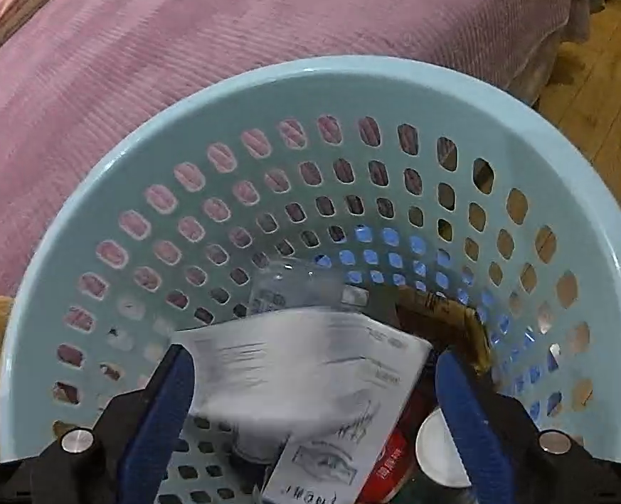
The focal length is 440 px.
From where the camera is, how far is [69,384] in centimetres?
19.4

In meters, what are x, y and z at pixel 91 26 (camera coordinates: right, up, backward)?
(-0.476, 0.485, -0.771)

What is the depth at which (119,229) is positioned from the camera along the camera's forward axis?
222 mm

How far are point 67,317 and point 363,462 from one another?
0.597 feet

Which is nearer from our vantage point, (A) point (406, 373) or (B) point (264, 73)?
(B) point (264, 73)

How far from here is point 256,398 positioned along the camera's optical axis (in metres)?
0.221

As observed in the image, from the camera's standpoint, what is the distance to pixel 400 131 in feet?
0.645

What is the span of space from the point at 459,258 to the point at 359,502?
0.161m

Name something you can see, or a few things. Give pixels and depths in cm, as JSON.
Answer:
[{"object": "blurred carton", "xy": [313, 369], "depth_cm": 21.7}]

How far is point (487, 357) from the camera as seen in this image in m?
0.262

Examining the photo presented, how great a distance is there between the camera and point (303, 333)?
8.90 inches

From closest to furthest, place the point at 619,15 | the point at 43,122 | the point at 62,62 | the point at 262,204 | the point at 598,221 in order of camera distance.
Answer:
the point at 598,221 → the point at 262,204 → the point at 43,122 → the point at 62,62 → the point at 619,15

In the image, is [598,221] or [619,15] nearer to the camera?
[598,221]

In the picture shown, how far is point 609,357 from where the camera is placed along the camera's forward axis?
10.9 cm

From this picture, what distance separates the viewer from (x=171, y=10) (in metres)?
0.654

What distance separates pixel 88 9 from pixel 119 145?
3.102 feet

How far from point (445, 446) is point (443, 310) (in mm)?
96

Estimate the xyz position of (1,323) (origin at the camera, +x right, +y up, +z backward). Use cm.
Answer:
(-24.3, -5.7, -27.8)
